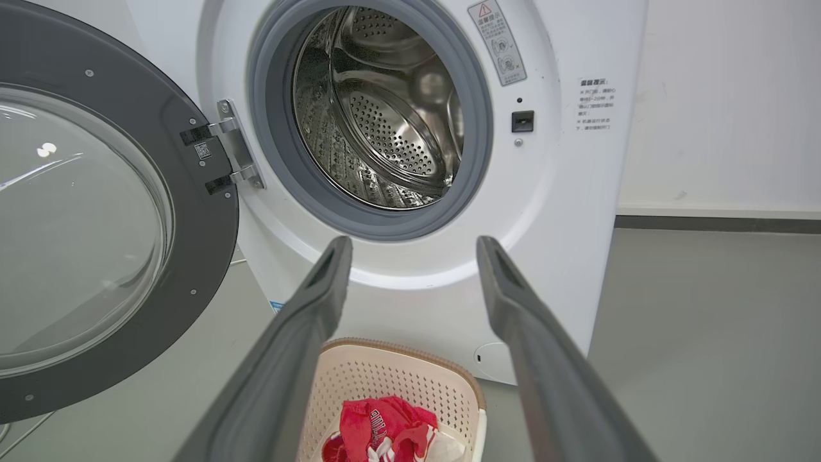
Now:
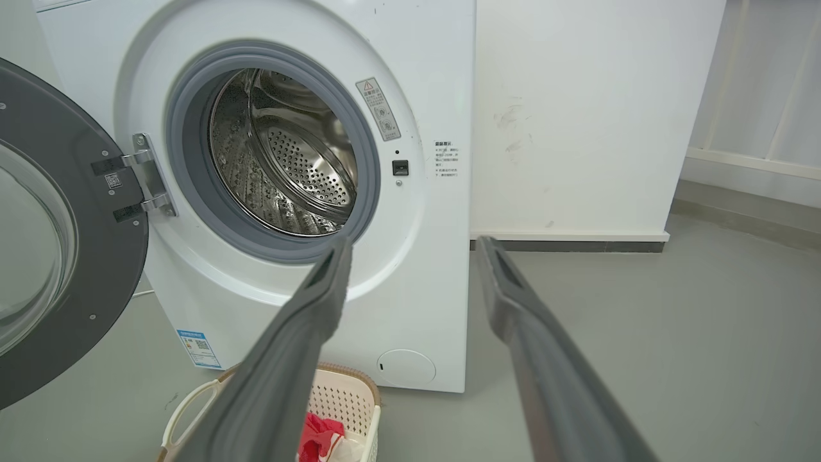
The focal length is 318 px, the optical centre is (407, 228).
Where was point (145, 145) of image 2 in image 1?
[229, 112]
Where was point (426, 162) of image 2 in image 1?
[565, 111]
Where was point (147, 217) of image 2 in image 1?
[237, 190]
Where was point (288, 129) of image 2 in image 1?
[371, 93]
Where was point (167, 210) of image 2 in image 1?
[255, 182]
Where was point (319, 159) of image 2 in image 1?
[404, 124]
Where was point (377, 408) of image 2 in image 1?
[482, 410]
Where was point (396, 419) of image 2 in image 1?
[498, 416]
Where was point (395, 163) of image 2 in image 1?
[515, 115]
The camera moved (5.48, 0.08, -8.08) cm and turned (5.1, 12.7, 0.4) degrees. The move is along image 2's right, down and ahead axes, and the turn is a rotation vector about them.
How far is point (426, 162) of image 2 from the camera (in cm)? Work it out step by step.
In image 1: (565, 111)
Lens distortion: small
With the camera's turn undone = (565, 111) rotated by (-5.1, -12.7, -0.4) degrees = (481, 149)
Shift in x = 481 - 426 = 55 px
Pixels from centre = 481 - 407 = 74 px
Depth = (focal length * move right - pixels from centre * move ahead) / shift = (318 * 5.48 - 74 * (-8.08)) / 55 = (1742.64 - (-597.92)) / 55 = 2340.56 / 55 = 42.6 cm
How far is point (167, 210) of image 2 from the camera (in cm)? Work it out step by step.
In image 1: (255, 182)
Lens distortion: small
With the camera's turn undone = (255, 182) rotated by (-5.1, -12.7, -0.4) degrees = (158, 208)
Shift in x = 158 - 167 = -9 px, too small to triangulate
Estimated depth: about 54.2 cm
